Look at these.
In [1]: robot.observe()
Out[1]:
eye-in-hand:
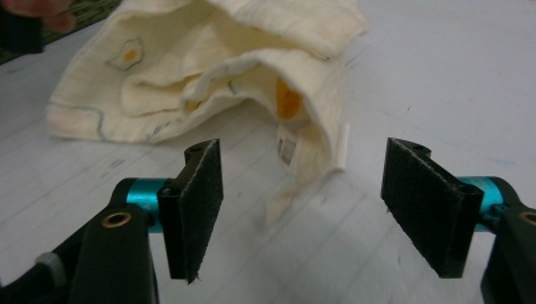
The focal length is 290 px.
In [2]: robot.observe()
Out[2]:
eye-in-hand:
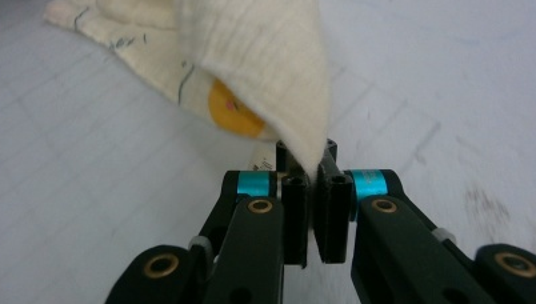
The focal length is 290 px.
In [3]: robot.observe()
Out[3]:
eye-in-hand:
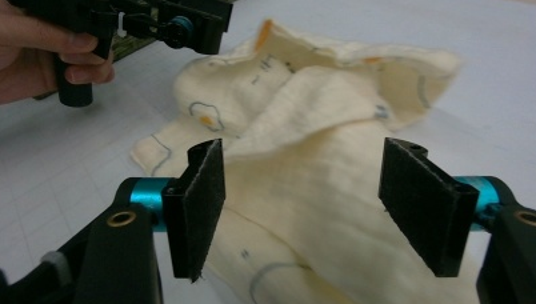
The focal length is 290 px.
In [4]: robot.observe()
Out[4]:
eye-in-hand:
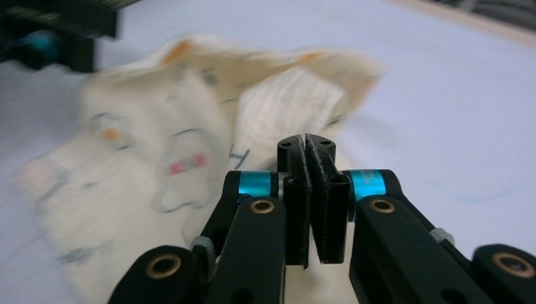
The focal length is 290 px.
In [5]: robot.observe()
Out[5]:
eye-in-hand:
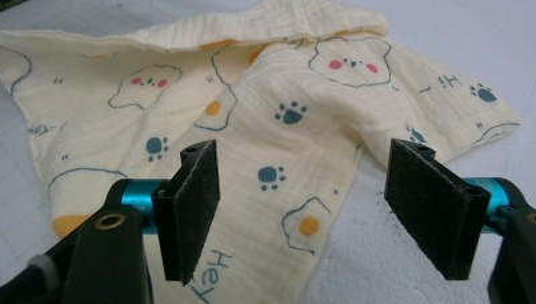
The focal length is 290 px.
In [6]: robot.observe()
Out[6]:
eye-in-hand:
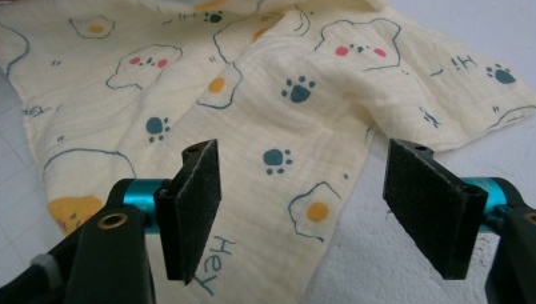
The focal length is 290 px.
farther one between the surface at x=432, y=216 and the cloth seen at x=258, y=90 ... The cloth seen at x=258, y=90
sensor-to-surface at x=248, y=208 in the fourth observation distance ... 2.8 inches
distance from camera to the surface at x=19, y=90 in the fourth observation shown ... 9.8 inches
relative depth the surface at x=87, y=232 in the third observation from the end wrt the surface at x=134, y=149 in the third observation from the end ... -1.5 inches
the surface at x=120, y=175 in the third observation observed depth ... 8.2 inches
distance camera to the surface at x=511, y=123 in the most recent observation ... 6.2 inches
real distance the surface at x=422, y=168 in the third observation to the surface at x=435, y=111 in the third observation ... 6.1 inches
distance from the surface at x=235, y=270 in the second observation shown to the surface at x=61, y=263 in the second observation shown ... 4.5 inches
